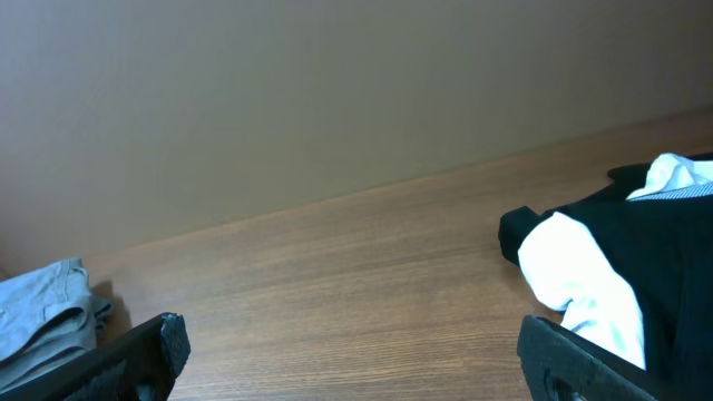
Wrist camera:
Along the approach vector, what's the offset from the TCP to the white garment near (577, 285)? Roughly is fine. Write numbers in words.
sixteen centimetres
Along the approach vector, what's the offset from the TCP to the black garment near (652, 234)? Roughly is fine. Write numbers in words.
twenty-one centimetres
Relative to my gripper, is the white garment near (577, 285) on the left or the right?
right
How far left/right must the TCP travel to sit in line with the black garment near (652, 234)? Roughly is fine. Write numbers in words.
right twenty-seven centimetres
